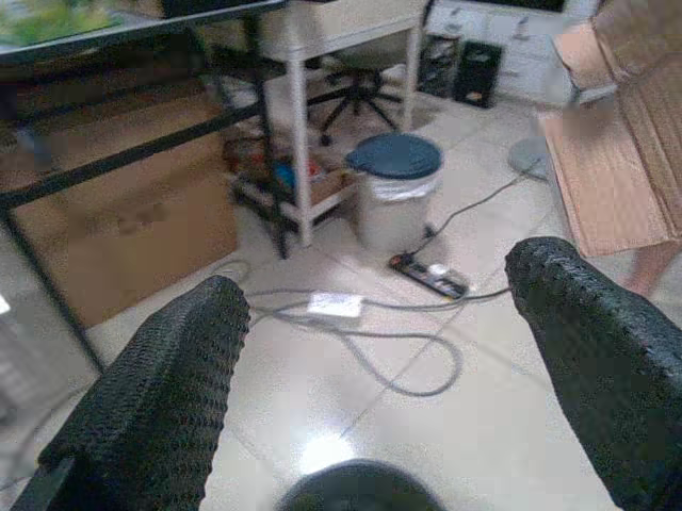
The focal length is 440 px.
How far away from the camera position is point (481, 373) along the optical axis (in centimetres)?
98.8

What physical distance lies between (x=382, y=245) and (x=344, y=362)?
1.324 feet

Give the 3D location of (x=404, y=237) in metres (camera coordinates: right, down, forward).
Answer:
(0.173, -0.055, 1.262)

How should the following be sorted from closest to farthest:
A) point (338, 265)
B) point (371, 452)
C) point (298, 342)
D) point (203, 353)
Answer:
point (203, 353)
point (371, 452)
point (298, 342)
point (338, 265)

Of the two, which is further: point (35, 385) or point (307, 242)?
point (307, 242)

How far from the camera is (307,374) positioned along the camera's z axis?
3.240 feet

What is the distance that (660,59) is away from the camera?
21.6cm

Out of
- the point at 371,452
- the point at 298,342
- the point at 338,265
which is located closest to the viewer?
the point at 371,452

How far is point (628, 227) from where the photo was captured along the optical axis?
236 millimetres

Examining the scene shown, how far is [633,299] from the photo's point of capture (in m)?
0.068

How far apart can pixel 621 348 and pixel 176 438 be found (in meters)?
0.068

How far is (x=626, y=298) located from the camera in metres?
0.068

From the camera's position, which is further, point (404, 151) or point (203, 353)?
point (404, 151)

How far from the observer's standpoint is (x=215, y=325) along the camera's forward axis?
0.271 feet

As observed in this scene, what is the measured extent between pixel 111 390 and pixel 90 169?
866mm

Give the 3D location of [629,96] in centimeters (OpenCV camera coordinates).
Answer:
(15.3, -8.7, 23.2)

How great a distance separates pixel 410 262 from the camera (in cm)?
124.2

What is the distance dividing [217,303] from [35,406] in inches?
42.23

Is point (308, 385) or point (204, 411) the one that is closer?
point (204, 411)

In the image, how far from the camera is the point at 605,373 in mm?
68

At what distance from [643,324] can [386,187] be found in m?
1.097

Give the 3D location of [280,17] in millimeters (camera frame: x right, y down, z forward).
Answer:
(-138, -521, 938)

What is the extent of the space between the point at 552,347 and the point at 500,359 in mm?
1014
